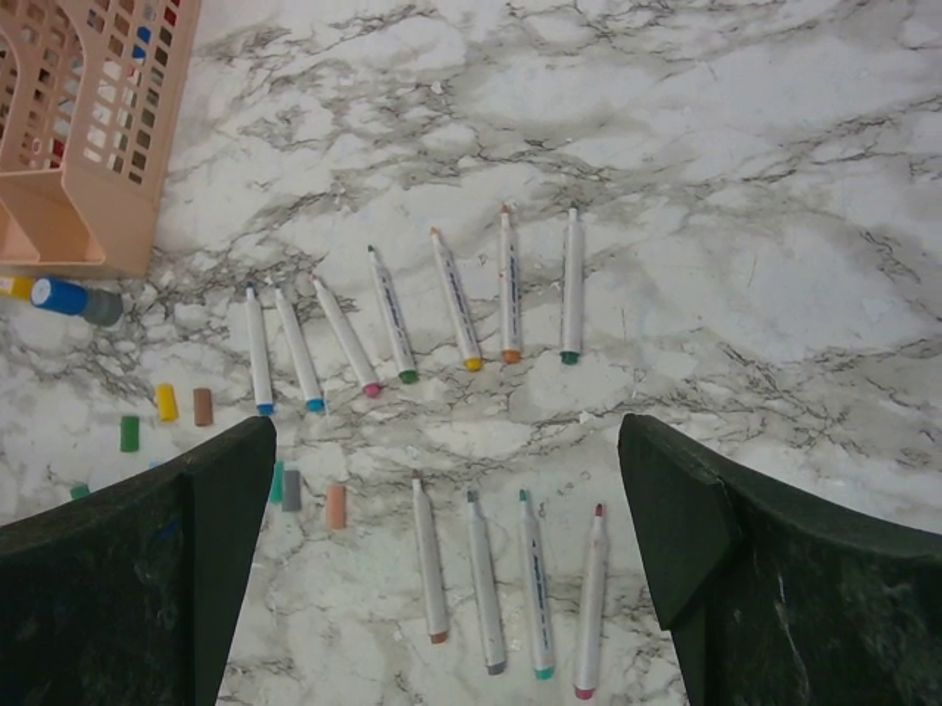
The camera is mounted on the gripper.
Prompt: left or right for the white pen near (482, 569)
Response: right

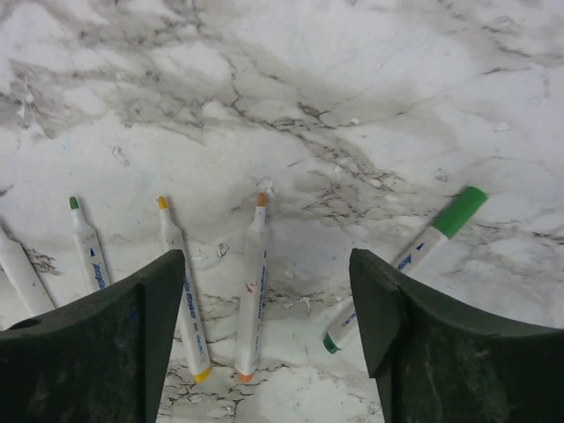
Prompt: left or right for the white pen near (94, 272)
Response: left

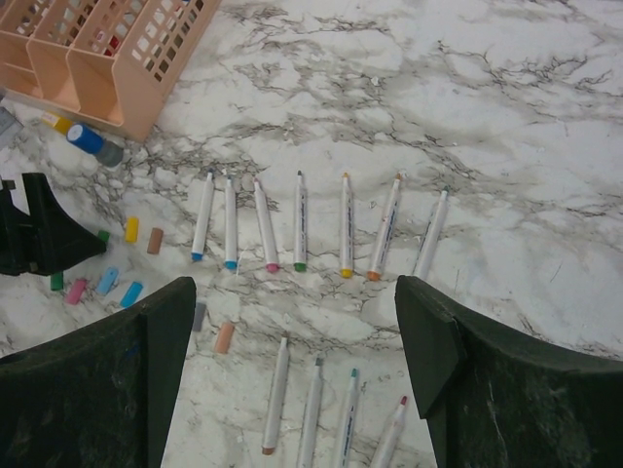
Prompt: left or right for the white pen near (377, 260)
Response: right

